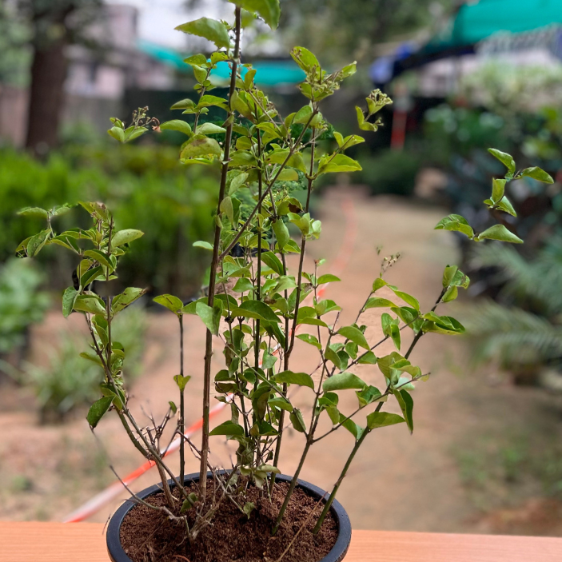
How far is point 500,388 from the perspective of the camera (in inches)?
148

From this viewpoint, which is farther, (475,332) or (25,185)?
(25,185)

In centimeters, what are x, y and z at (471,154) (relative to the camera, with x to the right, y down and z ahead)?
(176, -117, 688)

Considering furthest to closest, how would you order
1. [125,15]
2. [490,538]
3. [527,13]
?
[125,15]
[527,13]
[490,538]

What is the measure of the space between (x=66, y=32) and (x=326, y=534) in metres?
5.94

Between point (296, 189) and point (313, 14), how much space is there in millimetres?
6419

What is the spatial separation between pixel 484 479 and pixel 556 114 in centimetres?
146

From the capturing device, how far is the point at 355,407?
1812 mm

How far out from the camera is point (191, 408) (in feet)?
9.86

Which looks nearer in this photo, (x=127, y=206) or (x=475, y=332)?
(x=475, y=332)

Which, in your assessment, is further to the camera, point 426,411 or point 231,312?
point 426,411

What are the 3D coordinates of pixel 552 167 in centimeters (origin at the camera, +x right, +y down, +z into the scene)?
(178, -75, 490)

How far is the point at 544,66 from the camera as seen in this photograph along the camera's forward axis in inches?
412

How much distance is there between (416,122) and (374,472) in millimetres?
10432

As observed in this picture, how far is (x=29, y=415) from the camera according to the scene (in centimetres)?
317

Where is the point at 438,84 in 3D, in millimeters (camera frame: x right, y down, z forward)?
(4043, -5046, 19036)

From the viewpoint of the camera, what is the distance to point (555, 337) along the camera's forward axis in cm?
304

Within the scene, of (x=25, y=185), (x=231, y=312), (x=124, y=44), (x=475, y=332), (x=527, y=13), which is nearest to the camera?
(x=231, y=312)

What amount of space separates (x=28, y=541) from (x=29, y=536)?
2 cm

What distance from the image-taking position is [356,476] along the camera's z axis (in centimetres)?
287

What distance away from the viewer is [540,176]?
0.68m

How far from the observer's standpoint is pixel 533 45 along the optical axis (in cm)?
750

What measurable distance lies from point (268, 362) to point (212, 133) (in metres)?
0.23
